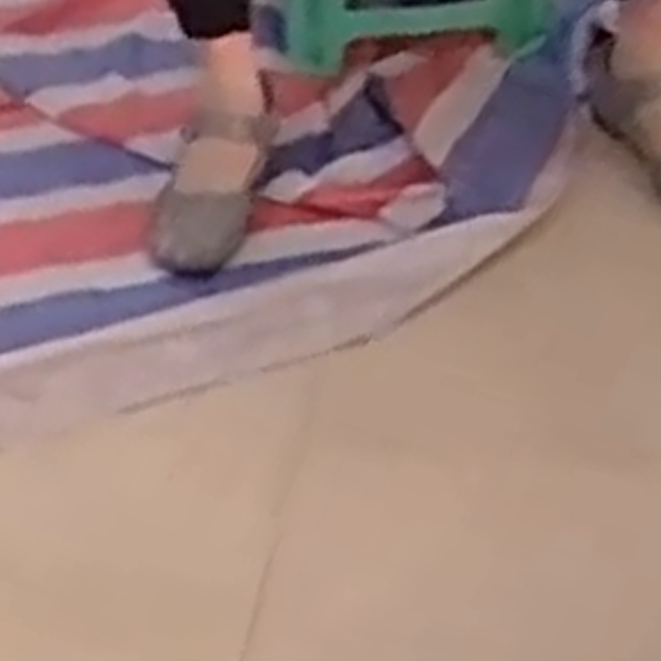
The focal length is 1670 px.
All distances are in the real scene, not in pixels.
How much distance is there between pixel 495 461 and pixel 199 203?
0.381 m

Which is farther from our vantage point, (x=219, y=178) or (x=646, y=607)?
(x=219, y=178)

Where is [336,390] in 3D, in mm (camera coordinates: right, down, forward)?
(5, 46, 1291)

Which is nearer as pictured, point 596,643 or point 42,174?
point 596,643

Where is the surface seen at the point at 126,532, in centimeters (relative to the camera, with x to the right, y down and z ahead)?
(-14.5, 14.4, 121.8)

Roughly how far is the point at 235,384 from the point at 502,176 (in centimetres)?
30.0

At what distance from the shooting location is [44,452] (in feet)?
4.058

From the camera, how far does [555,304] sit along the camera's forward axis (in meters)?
1.336

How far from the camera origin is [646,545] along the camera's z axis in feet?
4.009

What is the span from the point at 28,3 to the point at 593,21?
597 mm

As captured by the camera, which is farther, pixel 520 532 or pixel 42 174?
pixel 42 174

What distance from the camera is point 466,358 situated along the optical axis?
4.284 feet

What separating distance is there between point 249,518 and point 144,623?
104 mm

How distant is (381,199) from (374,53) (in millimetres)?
269

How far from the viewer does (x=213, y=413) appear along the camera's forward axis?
126.8 cm

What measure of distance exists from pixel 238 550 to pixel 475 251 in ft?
1.092

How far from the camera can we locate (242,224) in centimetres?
146.4

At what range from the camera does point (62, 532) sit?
1.214 meters

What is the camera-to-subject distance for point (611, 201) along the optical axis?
1.374 m

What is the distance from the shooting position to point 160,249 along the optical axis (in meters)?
1.435

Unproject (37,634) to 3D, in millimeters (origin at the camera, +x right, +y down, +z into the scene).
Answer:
(-200, 209, 1181)
